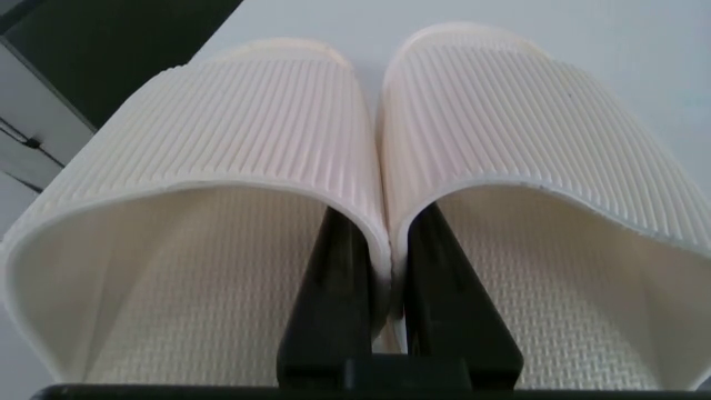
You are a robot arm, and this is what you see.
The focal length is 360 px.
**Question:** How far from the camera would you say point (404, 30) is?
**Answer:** Around 10.2 inches.

